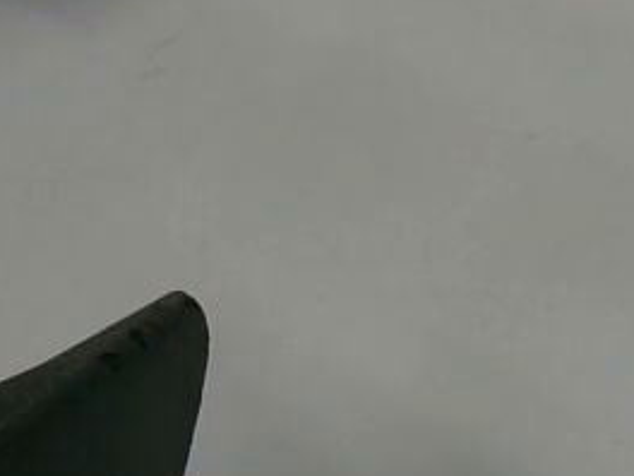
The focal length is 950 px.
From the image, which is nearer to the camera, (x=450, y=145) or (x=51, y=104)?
(x=450, y=145)

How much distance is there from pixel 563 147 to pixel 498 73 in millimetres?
47

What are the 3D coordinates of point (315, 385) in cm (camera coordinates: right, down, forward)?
(0.0, 5.4, 36.4)

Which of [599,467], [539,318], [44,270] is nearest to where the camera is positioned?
[599,467]

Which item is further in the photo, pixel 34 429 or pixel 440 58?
pixel 440 58

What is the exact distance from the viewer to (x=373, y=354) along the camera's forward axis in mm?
362

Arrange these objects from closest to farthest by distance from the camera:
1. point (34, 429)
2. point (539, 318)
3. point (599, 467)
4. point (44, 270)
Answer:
point (34, 429), point (599, 467), point (539, 318), point (44, 270)

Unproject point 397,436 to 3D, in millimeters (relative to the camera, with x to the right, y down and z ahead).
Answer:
(29, 71, 347)

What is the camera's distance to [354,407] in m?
0.356

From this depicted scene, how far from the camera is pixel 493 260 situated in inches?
14.30

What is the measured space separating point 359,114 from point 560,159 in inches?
3.53

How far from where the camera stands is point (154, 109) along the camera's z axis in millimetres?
440

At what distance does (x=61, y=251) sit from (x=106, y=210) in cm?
2.4

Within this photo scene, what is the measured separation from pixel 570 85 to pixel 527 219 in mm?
65

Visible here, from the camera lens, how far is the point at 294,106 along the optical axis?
42.0 centimetres

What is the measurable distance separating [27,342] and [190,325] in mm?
277

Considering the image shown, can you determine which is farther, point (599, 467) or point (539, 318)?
point (539, 318)

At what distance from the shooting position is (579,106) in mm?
380

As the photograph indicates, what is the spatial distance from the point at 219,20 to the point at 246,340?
15.8cm

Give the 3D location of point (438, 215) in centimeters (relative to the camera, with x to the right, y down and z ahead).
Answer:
(4.8, -0.9, 37.8)

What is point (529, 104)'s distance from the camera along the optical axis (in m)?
0.387

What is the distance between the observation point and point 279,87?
0.426 meters

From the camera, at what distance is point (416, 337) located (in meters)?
0.360
